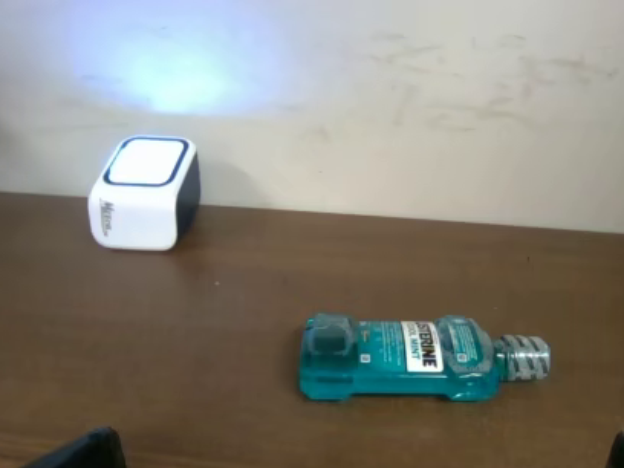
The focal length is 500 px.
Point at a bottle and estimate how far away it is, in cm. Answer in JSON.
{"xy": [436, 358], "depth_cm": 33.3}
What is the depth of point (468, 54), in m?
0.533
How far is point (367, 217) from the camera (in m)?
0.624
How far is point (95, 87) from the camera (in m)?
0.577
